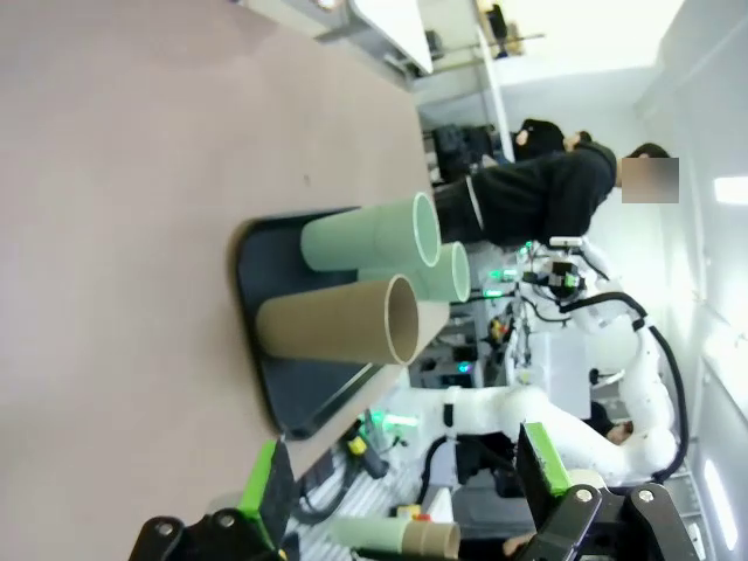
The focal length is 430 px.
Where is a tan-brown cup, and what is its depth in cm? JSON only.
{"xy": [359, 321], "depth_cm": 38.0}
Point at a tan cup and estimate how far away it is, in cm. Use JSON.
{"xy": [424, 538], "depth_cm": 68.3}
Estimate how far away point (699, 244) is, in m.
3.06
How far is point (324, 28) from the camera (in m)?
2.38
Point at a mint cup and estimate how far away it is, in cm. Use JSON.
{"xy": [393, 234], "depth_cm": 46.8}
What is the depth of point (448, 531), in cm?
69.1
